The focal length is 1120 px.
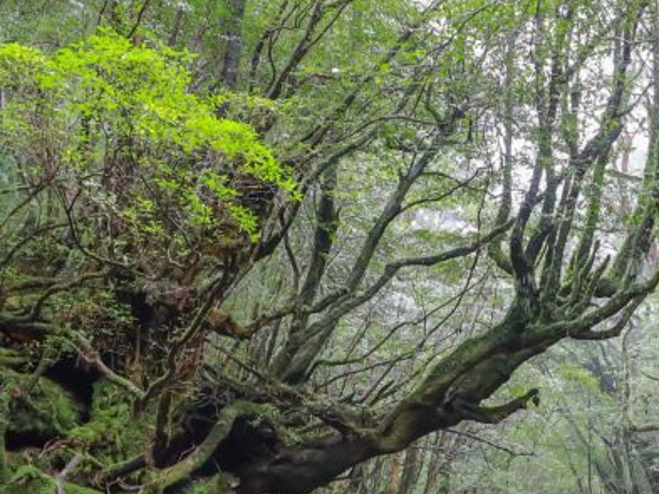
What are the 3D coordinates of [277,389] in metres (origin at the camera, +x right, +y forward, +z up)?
(-0.50, 13.13, -1.61)

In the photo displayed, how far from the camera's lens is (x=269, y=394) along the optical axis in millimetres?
13295

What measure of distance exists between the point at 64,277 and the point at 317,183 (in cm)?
293

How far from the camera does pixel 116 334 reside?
12985mm

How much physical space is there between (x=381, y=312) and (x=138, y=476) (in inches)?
395

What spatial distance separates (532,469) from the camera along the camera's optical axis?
31725 millimetres

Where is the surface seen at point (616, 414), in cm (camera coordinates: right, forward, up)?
(702, 2693, -413)

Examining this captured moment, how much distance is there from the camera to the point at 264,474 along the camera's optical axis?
13205 millimetres

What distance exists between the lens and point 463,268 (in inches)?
704

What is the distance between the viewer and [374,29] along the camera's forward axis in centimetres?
1424

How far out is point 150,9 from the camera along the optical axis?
14374 mm

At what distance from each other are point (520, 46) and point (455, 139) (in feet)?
5.83

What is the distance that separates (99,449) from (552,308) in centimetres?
496

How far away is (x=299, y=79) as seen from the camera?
1428cm

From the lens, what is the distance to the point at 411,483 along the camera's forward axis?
27.2 meters

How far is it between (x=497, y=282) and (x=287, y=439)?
8.07m

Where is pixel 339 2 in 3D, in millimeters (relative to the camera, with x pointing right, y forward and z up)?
(221, 14139, 2919)

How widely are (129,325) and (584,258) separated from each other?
503 cm
